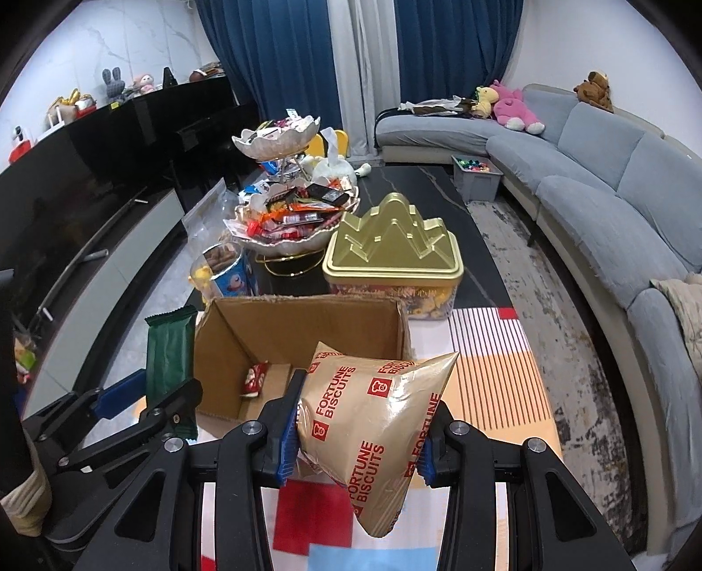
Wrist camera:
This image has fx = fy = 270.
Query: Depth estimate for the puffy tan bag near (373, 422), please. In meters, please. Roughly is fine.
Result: Maybe 0.07 m.
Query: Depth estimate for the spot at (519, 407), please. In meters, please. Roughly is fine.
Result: Maybe 0.31 m.
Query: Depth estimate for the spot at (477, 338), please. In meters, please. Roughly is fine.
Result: Maybe 0.40 m.
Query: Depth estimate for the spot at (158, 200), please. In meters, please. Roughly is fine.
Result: Maybe 1.30 m.
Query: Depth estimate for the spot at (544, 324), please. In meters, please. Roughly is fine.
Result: Maybe 0.85 m.
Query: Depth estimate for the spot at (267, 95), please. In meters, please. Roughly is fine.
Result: Maybe 2.00 m.
